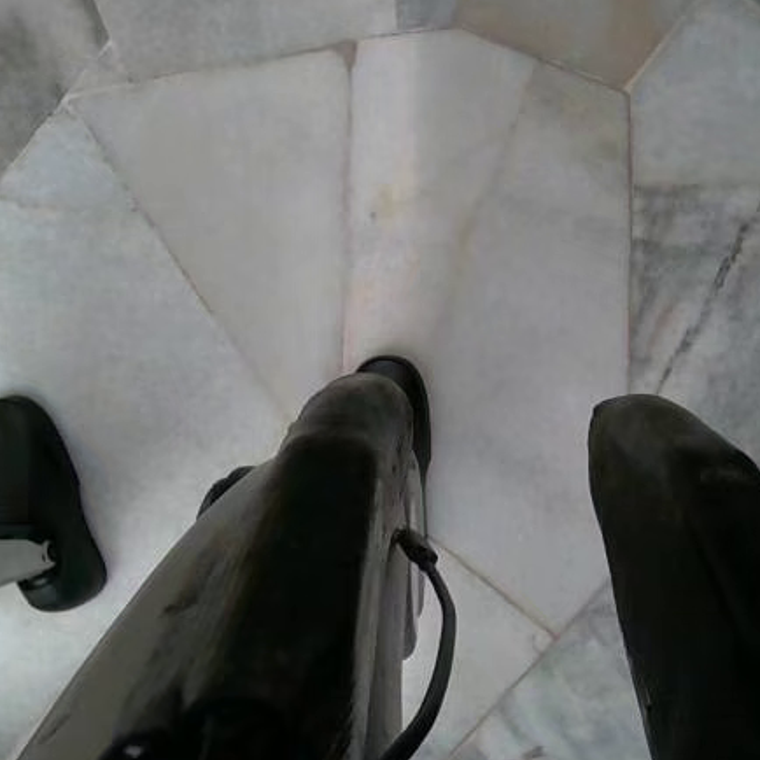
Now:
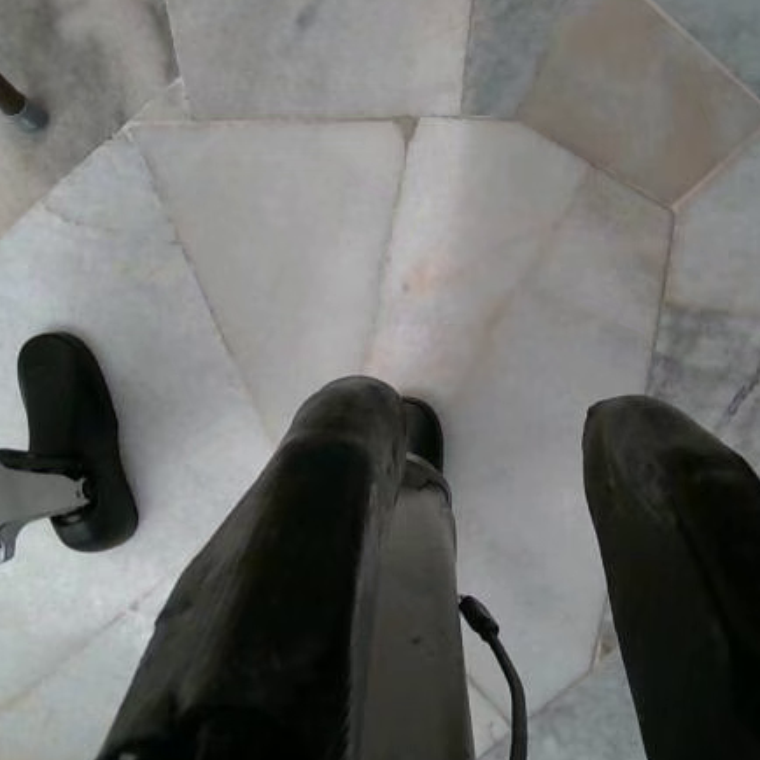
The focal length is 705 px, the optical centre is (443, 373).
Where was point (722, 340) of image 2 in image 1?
[697, 215]
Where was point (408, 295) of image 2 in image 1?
[377, 222]
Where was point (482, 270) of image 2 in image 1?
[446, 184]
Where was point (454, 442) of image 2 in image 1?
[446, 363]
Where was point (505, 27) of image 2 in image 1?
out of view
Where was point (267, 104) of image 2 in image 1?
[202, 53]
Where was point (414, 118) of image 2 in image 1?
[352, 42]
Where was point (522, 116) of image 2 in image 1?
[460, 22]
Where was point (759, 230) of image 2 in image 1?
[715, 97]
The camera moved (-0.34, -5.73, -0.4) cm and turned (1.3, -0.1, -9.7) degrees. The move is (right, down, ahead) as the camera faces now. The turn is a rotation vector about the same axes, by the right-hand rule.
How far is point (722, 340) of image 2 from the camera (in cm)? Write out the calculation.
In image 1: (697, 215)
Lens distortion: small
Corrected for the turn = (697, 215) rotated by (-1.3, 0.1, 9.7) degrees = (719, 276)
Parallax in y = 276 - 340 = -64 px
Pixels from centre = 276 - 373 = -97 px
Depth = (focal length · move down - pixels from centre · move ahead) / parallax = (705 · (-5.73) - (-97) · (-0.4)) / (-64) = (-4039.65 - 38.8) / (-64) = -4078.45 / (-64) = 63.7 cm
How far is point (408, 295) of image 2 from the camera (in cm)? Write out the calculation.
In image 1: (377, 222)
Lens distortion: small
Corrected for the turn = (377, 222) rotated by (-1.3, 0.1, 9.7) degrees = (403, 230)
Parallax in y = 230 - 295 = -65 px
Pixels from centre = 230 - 373 = -143 px
Depth = (focal length · move down - pixels from centre · move ahead) / parallax = (705 · (-5.73) - (-143) · (-0.4)) / (-65) = (-4039.65 - 57.2) / (-65) = -4096.85 / (-65) = 63.0 cm
